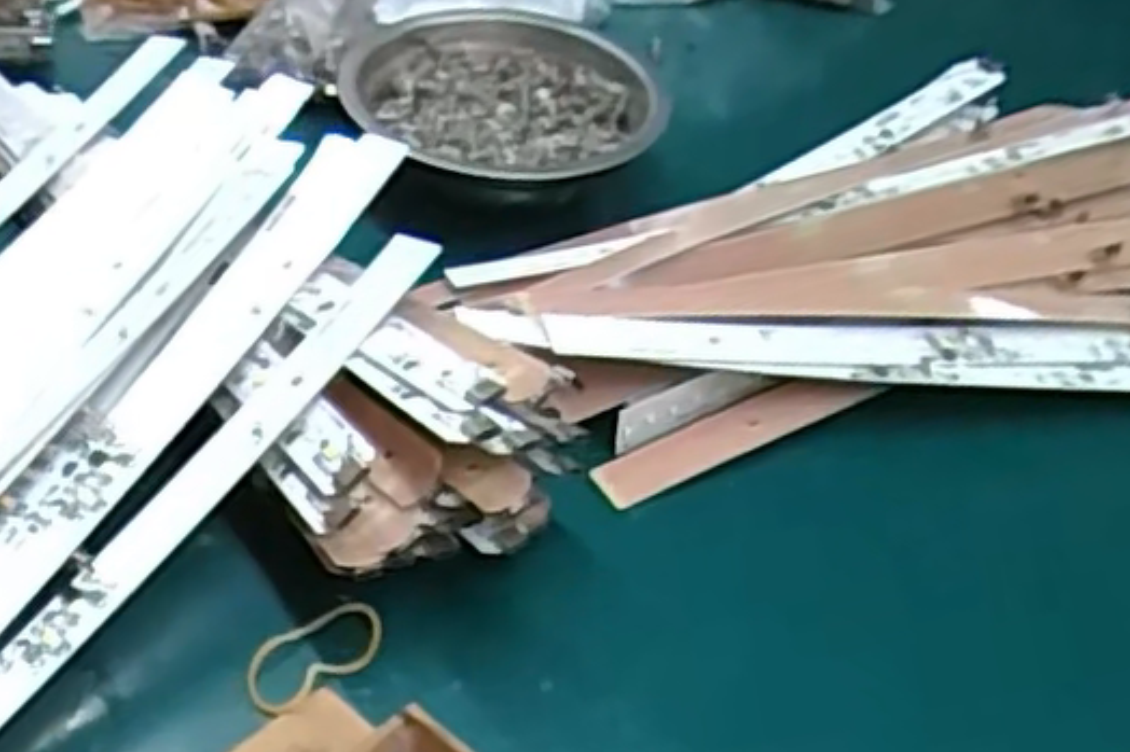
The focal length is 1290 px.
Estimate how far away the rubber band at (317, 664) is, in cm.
34.8
